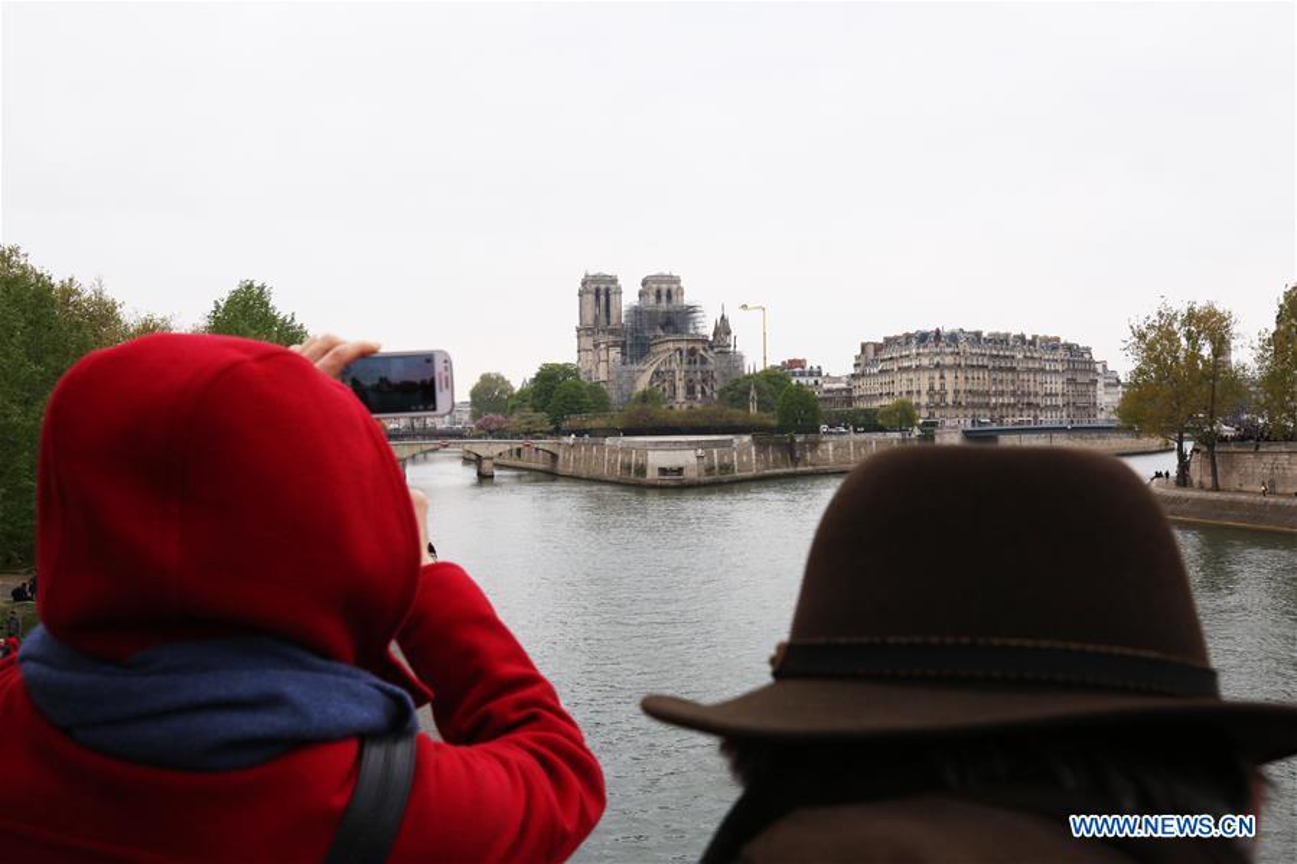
What's the minimum gripper opening that fits around the smartphone? I need it in m. Format: JSON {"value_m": 0.07}
What's the depth of the smartphone in this frame? I need it in m. Format: JSON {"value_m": 1.74}
